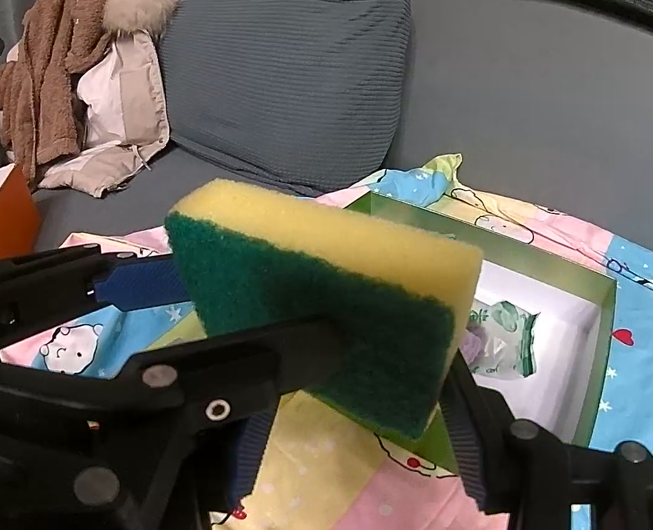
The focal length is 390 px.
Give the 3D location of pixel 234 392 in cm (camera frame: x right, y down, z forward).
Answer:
(-1.8, 2.5, 7.0)

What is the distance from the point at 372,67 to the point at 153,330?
0.402 metres

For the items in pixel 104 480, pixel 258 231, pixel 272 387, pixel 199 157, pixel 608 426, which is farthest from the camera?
pixel 199 157

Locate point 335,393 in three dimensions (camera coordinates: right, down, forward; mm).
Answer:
(2, 40, 114)

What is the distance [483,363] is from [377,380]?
18.7 centimetres

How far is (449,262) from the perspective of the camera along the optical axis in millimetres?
83

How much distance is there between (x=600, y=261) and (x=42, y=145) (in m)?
0.931

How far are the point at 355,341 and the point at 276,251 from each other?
2.9 cm

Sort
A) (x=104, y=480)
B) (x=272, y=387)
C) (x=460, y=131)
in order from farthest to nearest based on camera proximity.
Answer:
(x=460, y=131) → (x=272, y=387) → (x=104, y=480)

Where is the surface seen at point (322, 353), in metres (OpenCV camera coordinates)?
(-0.001, 0.021, 0.090)

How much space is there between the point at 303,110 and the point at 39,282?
0.425 m

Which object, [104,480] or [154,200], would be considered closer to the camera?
[104,480]

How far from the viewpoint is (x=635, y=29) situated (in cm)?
30.3

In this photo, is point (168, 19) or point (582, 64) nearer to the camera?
point (582, 64)

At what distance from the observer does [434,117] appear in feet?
1.792

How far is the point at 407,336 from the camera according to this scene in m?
0.083

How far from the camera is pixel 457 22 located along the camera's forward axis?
18.22 inches

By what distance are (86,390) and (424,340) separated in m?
0.069

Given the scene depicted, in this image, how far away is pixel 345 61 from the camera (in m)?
0.429

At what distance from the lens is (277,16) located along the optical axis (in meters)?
0.437

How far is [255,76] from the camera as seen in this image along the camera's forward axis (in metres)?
0.479

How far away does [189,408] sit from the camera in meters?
0.063

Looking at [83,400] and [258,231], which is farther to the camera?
[258,231]
